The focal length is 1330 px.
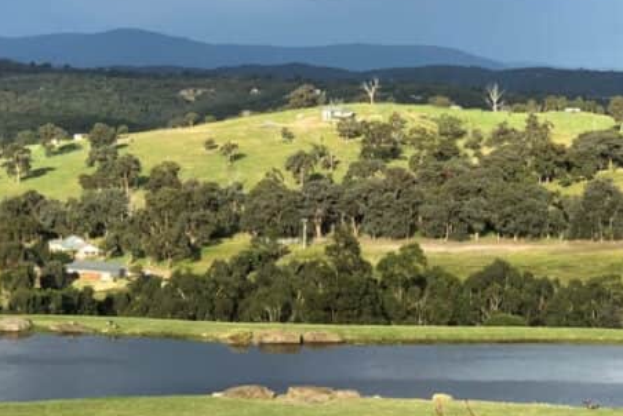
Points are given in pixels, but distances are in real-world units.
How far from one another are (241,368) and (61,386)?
32.9 ft

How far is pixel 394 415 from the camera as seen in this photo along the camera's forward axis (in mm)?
41841

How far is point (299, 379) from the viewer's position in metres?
65.6

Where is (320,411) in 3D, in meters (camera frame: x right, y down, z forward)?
(0.28, 6.51, 42.35)

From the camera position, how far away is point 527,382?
211ft

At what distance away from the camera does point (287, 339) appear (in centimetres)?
7956

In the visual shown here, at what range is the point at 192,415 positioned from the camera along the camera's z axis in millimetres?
41421

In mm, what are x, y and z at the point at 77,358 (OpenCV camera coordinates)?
(-12911, 8350, 72921)

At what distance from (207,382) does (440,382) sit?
11.4 m

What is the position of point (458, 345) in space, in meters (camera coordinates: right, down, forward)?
(8.66, 8.12, 78.46)

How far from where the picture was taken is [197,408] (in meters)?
43.0

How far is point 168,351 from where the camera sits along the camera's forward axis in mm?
74905

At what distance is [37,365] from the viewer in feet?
233

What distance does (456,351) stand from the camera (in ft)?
247

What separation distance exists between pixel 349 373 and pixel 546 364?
1116 centimetres
